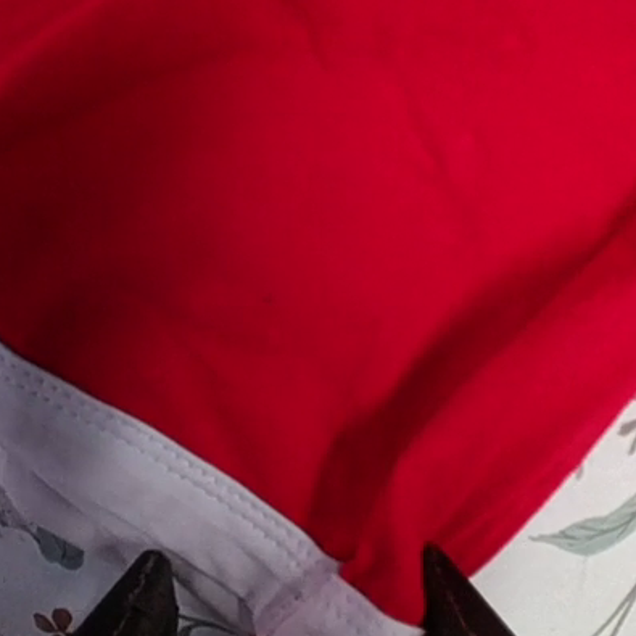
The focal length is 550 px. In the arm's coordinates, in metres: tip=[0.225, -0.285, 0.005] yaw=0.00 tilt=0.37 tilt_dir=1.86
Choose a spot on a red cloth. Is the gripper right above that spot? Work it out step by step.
Red cloth: pixel (364, 202)
Spot straight below the gripper: (292, 576)
Offset right in the image: about 0.012 m
Offset up in the image: about 0.068 m
Image right, in the arm's axes = (cos(yaw), sin(yaw)) = (cos(0.00), sin(0.00)) = (1.000, 0.000)
Image up, in the arm's axes = (-sin(yaw), cos(yaw)) = (0.000, 1.000)
Move = offset right * image right + offset up * image up = 0.012 * (1.000, 0.000) + 0.068 * (0.000, 1.000) = (0.012, 0.068) m
New position = tip + move = (0.225, -0.285) + (0.012, 0.068) = (0.237, -0.217) m
Length of the move = sqrt(0.012^2 + 0.068^2) = 0.069 m
Lined up (within 0.02 m)? 0.069 >= 0.02, so no
